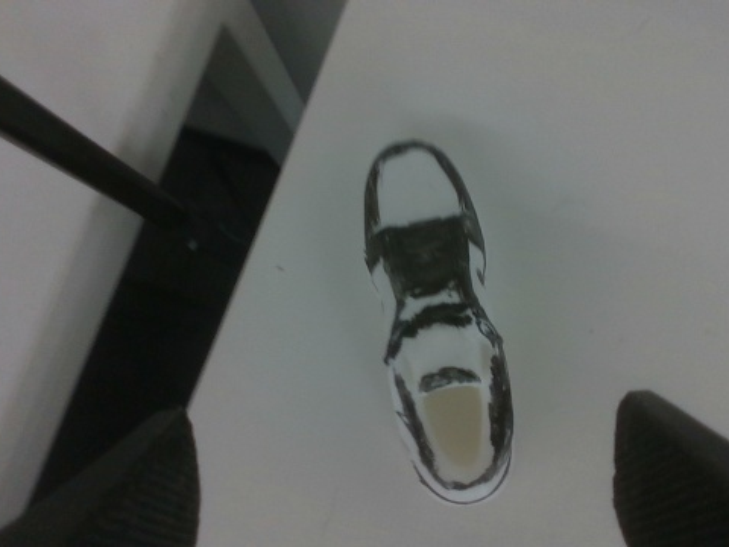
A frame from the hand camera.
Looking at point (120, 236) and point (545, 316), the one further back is point (120, 236).
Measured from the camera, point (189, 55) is 393 millimetres away.
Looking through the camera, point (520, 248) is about 331 millimetres away.
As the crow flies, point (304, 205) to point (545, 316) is 132 millimetres.
